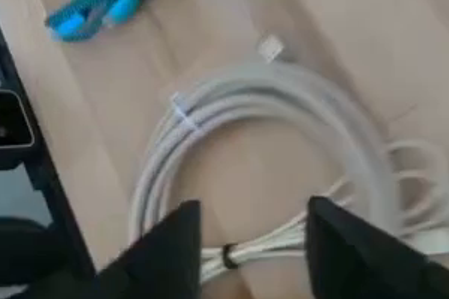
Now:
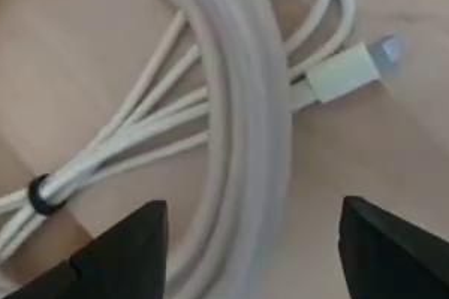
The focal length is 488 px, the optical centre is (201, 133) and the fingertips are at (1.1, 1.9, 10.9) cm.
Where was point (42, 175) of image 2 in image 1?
[232, 243]
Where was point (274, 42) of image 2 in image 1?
[396, 212]
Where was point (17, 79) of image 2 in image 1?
[232, 184]
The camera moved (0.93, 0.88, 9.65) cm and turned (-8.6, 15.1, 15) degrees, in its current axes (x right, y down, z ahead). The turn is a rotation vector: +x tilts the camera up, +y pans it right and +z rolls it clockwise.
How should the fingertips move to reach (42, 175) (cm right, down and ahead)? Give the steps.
In image 1: (232, 243)
Lens distortion: small
With the camera's turn undone = (232, 243) rotated by (8.6, -15.1, -15) degrees = (122, 174)
Shift in x = 122 - 42 = 80 px
Pixels from centre = 122 - 201 = -79 px
Depth = (focal length * move right - pixels from centre * move ahead) / shift = (488 * 0.93 - (-79) * 9.65) / 80 = (453.84 - (-762.35)) / 80 = 1216.19 / 80 = 15.2 cm
Right of the camera = (x - centre x) * depth / focal length = (42 - 201) * 15.2 / 488 = -5.0 cm
Down from the camera = (y - centre y) * depth / focal length = (175 - 133) * 15.2 / 488 = 1.3 cm
Offset = (right, down, depth) - fingertips = (-5.0, 1.3, 15.2) - (1.1, 1.9, 10.9) = (-6.1, -0.6, 4.3) cm
Between the fingers? no
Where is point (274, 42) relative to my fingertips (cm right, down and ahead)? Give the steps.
In image 1: (396, 212)
Lens distortion: small
With the camera's turn undone = (396, 212) rotated by (8.6, -15.1, -15) degrees = (262, 103)
Shift in y = 103 - 42 = 61 px
Pixels from centre = 103 - 133 = -30 px
Depth = (focal length * move down - pixels from centre * move ahead) / shift = (488 * 0.88 - (-30) * 9.65) / 61 = (429.44 - (-289.5)) / 61 = 718.94 / 61 = 11.8 cm
Right of the camera = (x - centre x) * depth / focal length = (274 - 201) * 11.8 / 488 = 1.8 cm
Down from the camera = (y - centre y) * depth / focal length = (42 - 133) * 11.8 / 488 = -2.2 cm
Offset = (right, down, depth) - fingertips = (1.8, -2.2, 11.8) - (1.1, 1.9, 10.9) = (0.7, -4.1, 0.9) cm
Between the fingers? no
